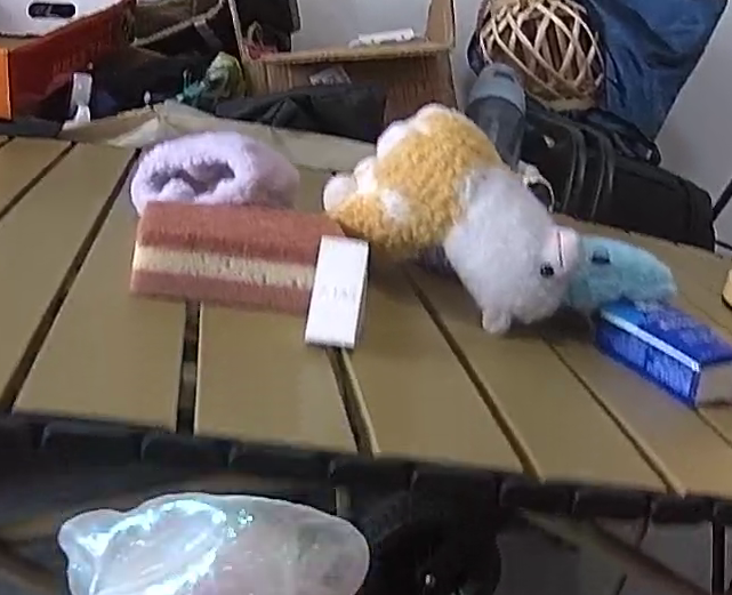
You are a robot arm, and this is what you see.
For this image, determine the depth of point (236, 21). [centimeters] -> 100.0
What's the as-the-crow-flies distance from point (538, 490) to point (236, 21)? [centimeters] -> 84.7
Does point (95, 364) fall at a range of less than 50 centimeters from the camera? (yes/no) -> yes
